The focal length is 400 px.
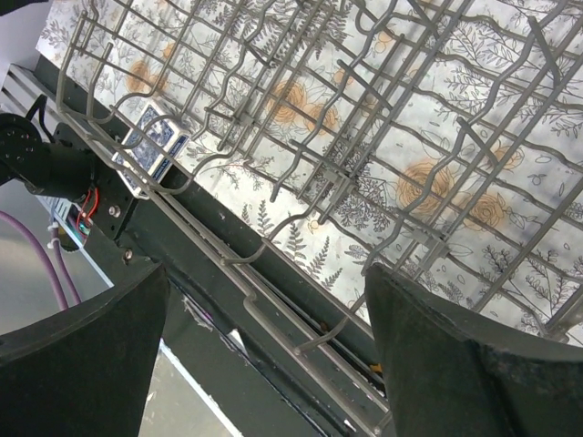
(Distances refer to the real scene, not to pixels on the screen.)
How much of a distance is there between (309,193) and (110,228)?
0.846ft

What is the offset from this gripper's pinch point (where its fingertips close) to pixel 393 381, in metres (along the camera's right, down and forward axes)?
(0.040, 0.028, -0.032)

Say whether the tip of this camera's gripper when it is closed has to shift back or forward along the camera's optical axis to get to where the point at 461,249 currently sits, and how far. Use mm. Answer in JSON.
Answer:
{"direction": "forward", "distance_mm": 130}

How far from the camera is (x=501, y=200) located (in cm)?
27.0

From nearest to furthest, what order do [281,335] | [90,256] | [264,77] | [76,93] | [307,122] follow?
[281,335], [307,122], [264,77], [90,256], [76,93]

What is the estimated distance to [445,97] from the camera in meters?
0.29

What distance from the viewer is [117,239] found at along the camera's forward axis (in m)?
0.45

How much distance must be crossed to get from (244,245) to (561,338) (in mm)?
247

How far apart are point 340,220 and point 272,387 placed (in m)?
0.15

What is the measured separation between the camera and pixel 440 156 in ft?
0.96

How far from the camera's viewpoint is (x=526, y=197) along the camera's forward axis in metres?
0.25

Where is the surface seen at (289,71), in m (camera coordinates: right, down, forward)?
(-0.003, -0.134, 0.360)

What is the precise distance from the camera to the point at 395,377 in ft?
0.38

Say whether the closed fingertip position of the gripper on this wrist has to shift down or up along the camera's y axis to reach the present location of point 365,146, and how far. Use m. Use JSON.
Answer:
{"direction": "up", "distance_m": 0.078}

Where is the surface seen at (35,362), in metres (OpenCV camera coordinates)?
(-0.043, 0.024, 0.063)

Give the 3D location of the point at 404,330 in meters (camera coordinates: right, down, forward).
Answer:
(0.030, 0.030, 0.107)

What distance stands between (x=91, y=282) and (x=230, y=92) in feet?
0.95

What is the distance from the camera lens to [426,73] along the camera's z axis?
30.2 cm

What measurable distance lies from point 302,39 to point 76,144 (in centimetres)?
32.9

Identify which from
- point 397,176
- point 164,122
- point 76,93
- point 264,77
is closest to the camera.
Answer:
point 397,176

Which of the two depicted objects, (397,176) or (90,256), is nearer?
(397,176)

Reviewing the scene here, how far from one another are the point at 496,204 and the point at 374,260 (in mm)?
92

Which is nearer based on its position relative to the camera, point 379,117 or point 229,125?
point 379,117

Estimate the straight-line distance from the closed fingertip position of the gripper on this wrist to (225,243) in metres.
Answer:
0.24

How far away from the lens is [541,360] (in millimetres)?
57

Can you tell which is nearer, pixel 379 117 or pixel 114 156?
pixel 379 117

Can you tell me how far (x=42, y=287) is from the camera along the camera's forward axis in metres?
0.52
